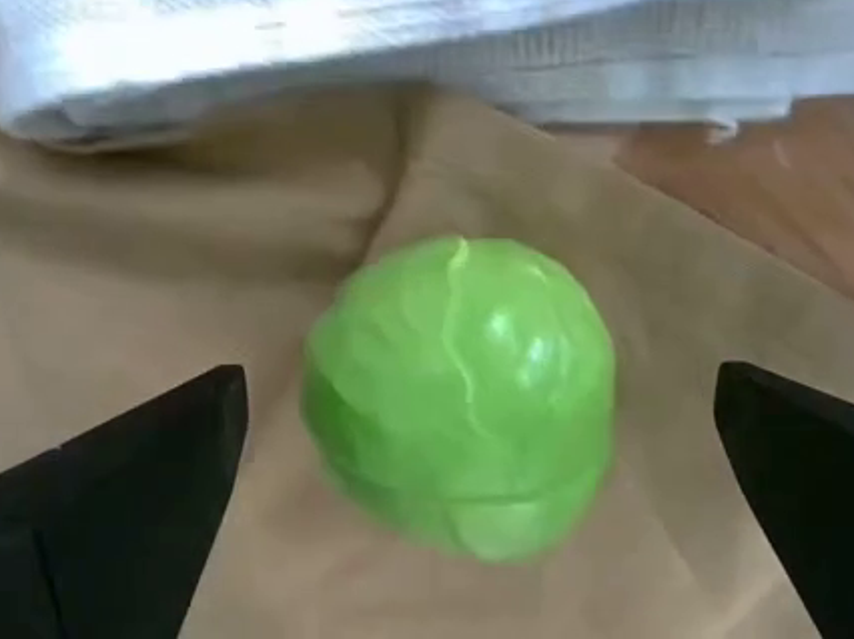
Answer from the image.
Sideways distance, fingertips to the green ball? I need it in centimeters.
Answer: left by 0.6 cm
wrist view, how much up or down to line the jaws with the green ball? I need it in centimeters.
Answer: up by 1.4 cm
